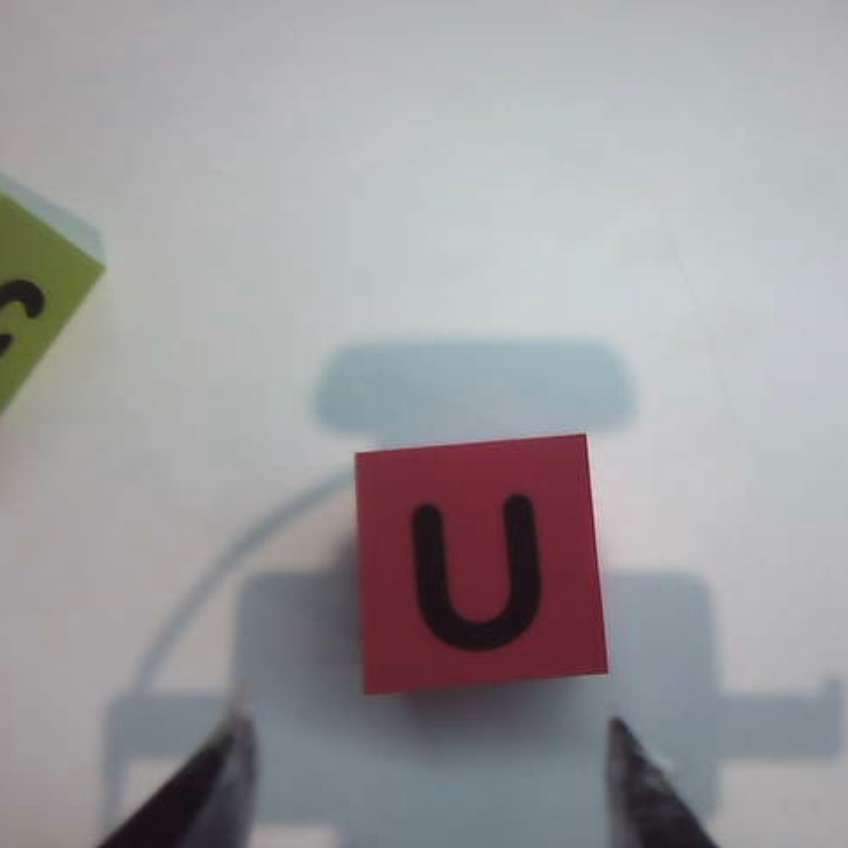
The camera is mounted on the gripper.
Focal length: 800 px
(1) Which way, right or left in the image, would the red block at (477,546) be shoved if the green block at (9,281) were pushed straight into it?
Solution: right
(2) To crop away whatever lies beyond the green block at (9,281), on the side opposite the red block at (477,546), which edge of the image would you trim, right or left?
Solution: left
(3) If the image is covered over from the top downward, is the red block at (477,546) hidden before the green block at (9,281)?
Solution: no
